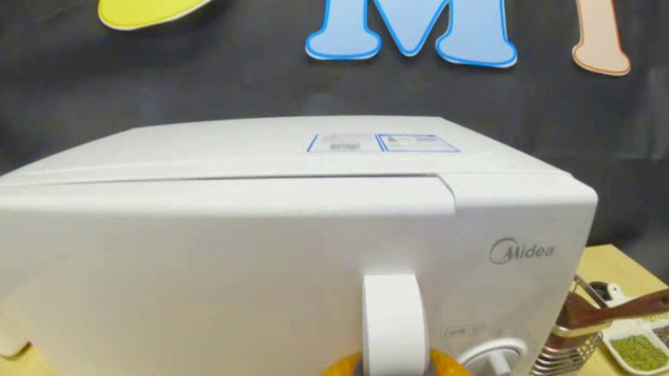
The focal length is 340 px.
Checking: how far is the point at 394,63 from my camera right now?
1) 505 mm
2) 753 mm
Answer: 1)
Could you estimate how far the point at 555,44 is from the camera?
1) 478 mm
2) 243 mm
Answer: 1)
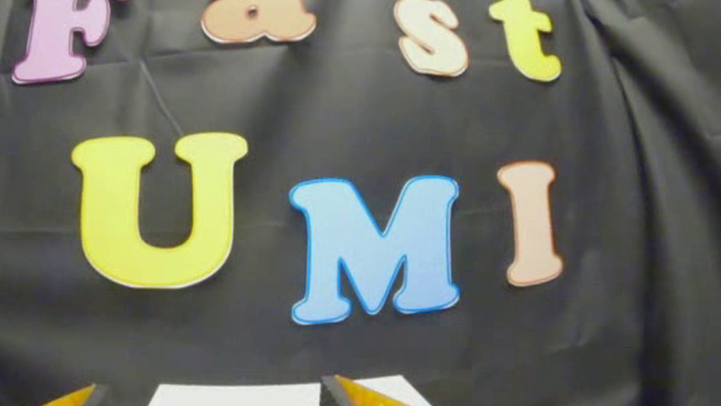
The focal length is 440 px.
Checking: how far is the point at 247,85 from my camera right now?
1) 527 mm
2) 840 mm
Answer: 2)
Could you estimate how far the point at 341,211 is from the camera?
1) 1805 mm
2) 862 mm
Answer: 2)
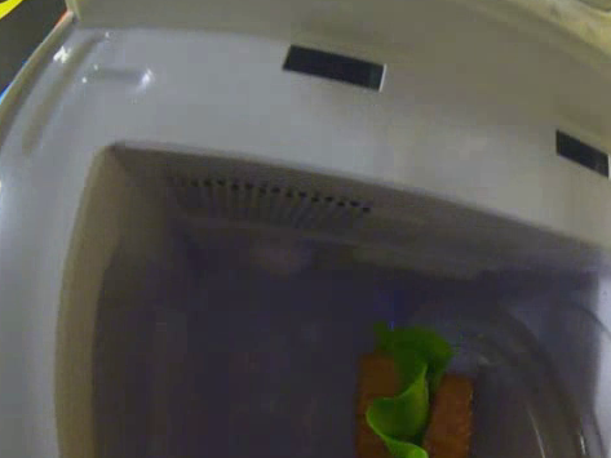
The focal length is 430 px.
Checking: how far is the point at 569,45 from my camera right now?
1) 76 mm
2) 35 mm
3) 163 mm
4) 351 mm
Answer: 1)
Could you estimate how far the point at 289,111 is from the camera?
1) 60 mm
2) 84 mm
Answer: 2)
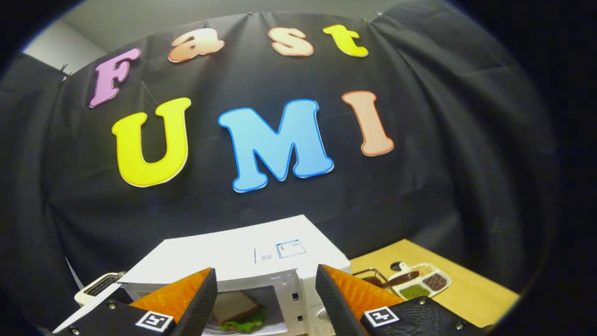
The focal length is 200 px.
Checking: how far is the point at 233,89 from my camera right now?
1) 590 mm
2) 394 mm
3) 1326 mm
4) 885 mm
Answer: 1)
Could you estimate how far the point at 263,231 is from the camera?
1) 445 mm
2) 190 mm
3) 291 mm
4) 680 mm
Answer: 1)
